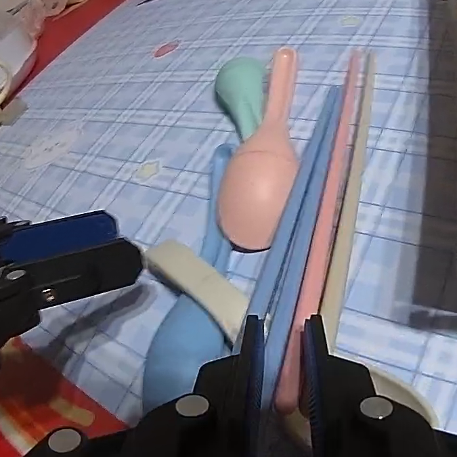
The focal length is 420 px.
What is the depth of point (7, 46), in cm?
42.6
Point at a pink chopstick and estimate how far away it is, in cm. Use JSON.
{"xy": [289, 385], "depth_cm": 12.6}
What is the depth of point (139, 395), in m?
0.155
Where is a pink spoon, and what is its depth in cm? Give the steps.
Pixel: (263, 168)
Opposite edges: (246, 140), (298, 161)
Apparent span = sqrt((298 - 246)^2 + (161 - 140)^2) = 56 px
Real span ≈ 2.7 cm
Distance = focal length * real span / apparent span = 420 * 2.7 / 56 = 20.2 cm
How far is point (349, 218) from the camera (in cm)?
17.5
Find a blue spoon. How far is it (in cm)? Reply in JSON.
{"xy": [187, 339], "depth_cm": 14.8}
